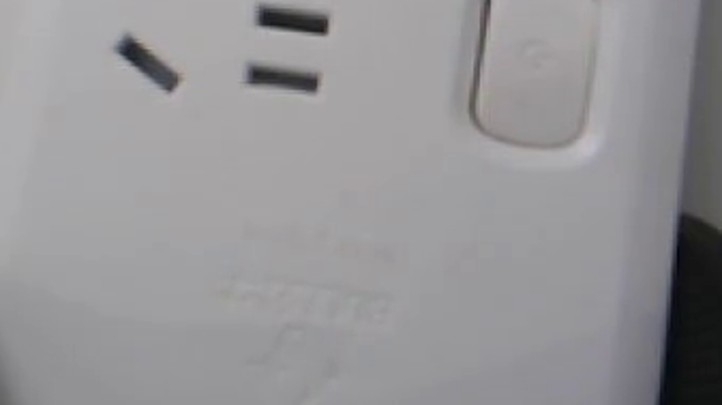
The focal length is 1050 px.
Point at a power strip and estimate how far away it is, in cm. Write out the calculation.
Pixel: (350, 148)
Opposite edges: (35, 20), (689, 90)
Apparent size = sqrt((689 - 35)^2 + (90 - 20)^2) = 658 px
Real size: about 6.6 cm
Depth = focal length * real size / apparent size = 1050 * 6.6 / 658 = 10.5 cm
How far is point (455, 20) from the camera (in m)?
0.105
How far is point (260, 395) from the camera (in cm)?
10.0
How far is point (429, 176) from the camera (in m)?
0.102
